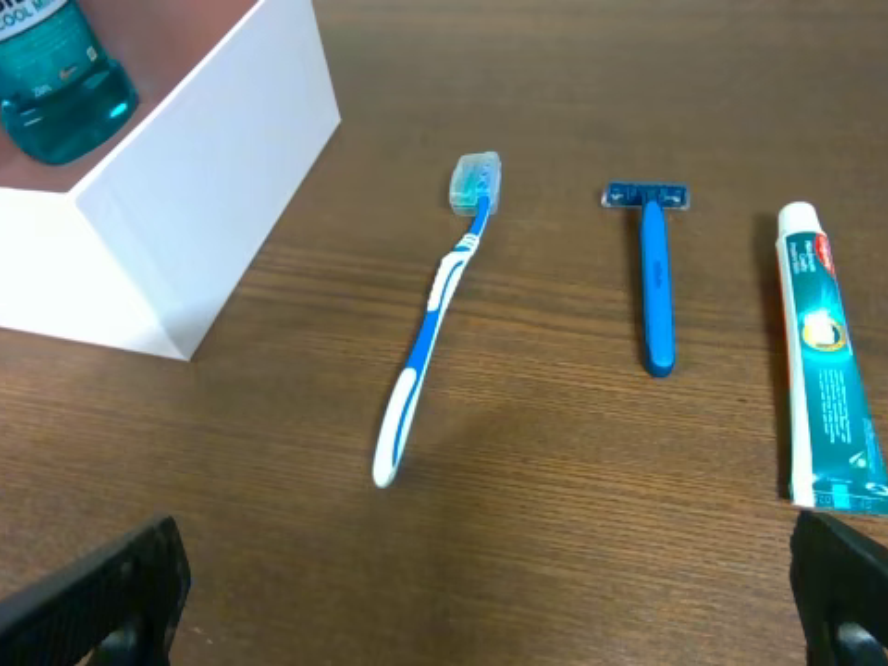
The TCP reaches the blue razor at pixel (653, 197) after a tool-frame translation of 4 inches right, 0 inches up and 9 inches forward.
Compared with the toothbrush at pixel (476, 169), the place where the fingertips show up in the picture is lower.
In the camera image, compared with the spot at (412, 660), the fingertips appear higher.
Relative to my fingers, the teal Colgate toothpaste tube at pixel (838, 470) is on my right.
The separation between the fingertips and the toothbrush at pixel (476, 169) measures 10 inches.
